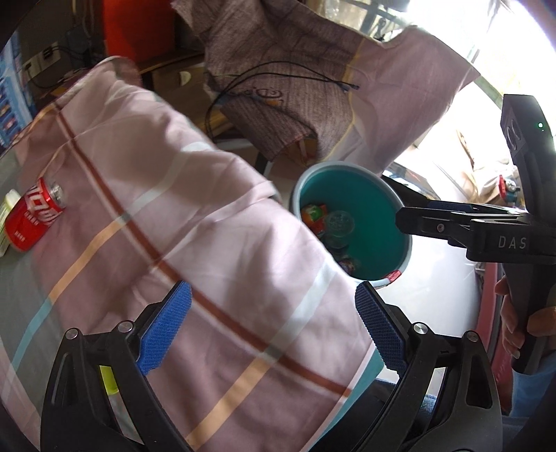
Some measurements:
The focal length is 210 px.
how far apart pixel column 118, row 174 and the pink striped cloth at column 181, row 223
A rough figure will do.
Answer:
5 in
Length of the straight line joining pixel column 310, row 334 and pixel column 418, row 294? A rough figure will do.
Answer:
34 in
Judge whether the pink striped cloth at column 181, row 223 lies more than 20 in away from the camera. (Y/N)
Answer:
N
